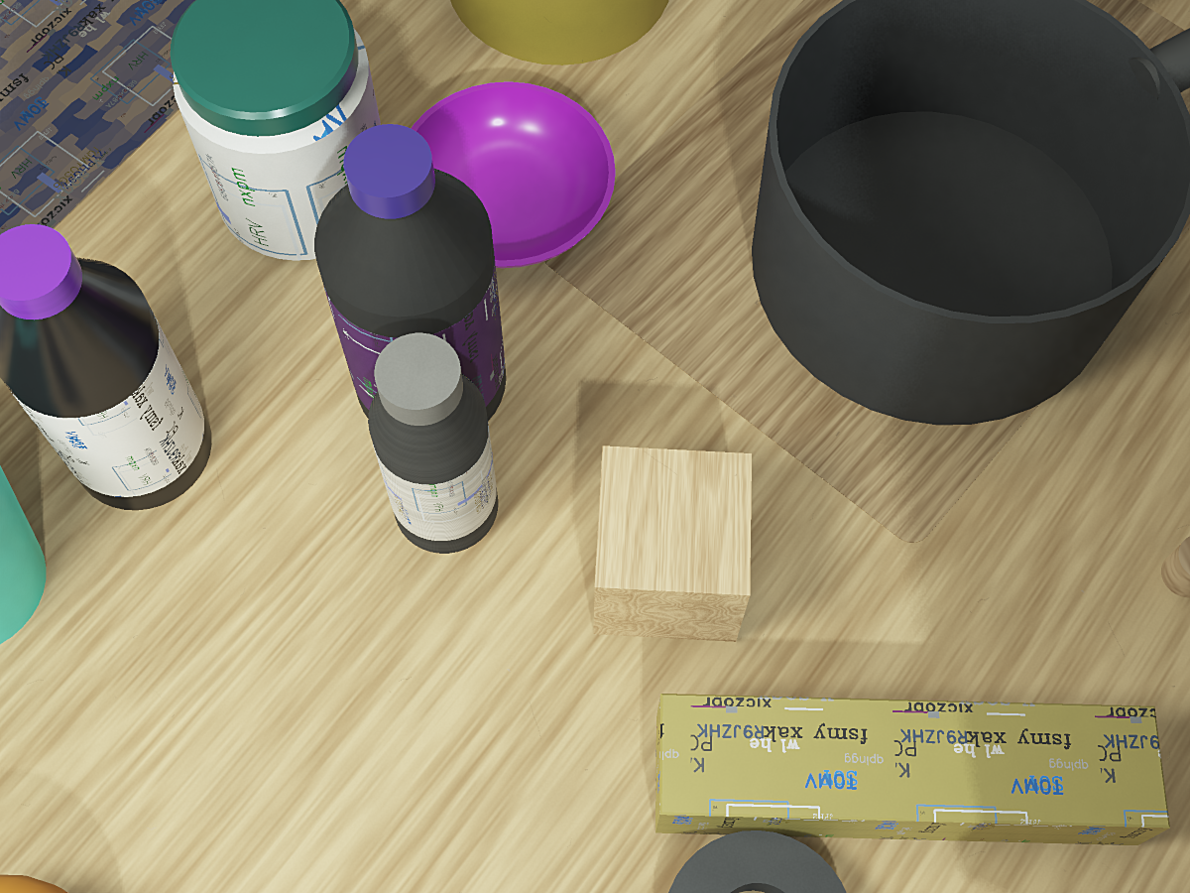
[request] which of the bowl at (525, 165) and the box at (909, 769) does the camera see from farther away
[reply] bowl
[request] What depth would a depth sensor at the camera report for the pot at (966, 197)? In m, please.
[reply] 0.709
[request] Which is the closer of the two, the spot at (1177, 256) or the spot at (125, 452)?
[reply] spot at (125, 452)
[request] Could you estimate how far the jar at (272, 111) is from the camera? In m, please.
[reply] 0.601
[request] I need to know: is the spot at (482, 617) over 0.3 meters from the camera?
[reply] Yes.
